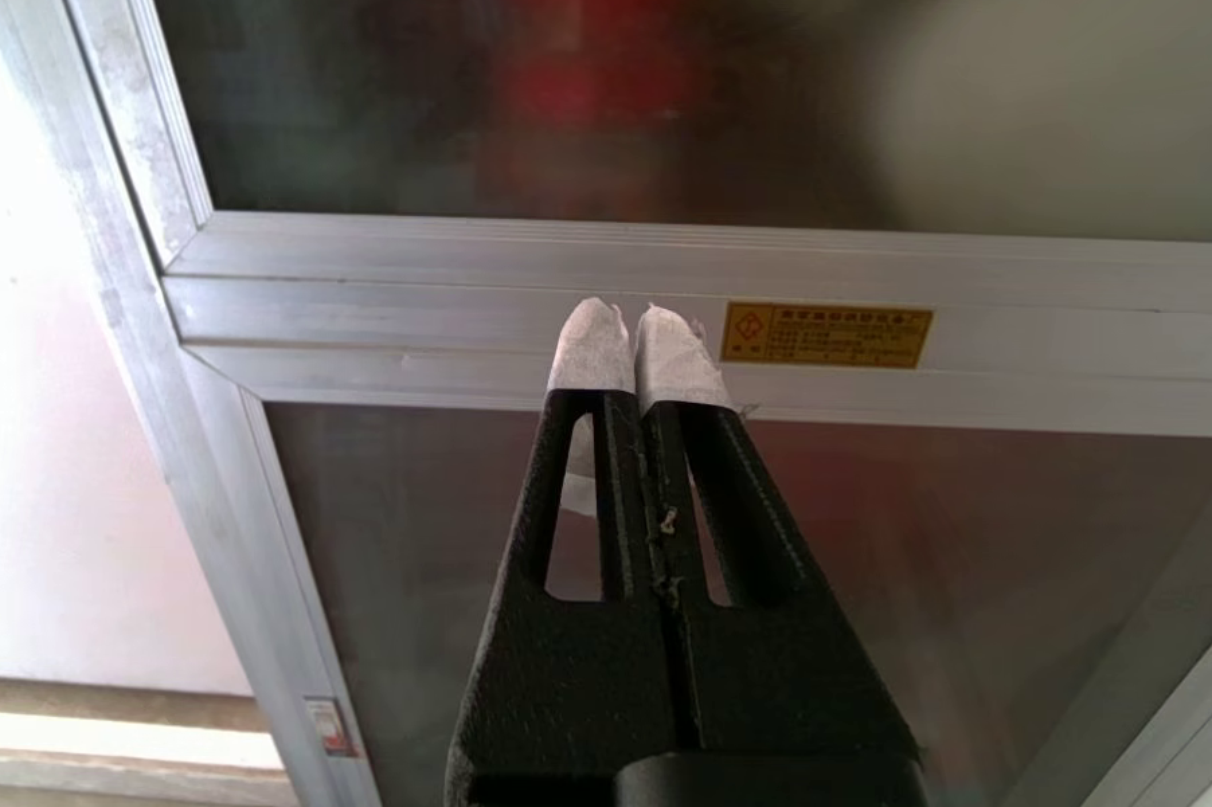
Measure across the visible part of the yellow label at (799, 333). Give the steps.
Actual span ≈ 9.1 cm
Opposite edges: (724, 330), (924, 340)
Span in pixels = sqrt((924 - 724)^2 + (340 - 330)^2) = 200 px
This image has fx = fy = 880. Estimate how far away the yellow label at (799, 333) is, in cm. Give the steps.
Depth = focal length * actual span / span in pixels = 880 * 9.1 / 200 = 40.0 cm
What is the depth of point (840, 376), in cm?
41.1
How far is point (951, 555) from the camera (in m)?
0.489
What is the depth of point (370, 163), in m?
0.368
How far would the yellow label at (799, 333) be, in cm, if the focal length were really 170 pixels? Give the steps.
Depth = focal length * actual span / span in pixels = 170 * 9.1 / 200 = 7.7 cm
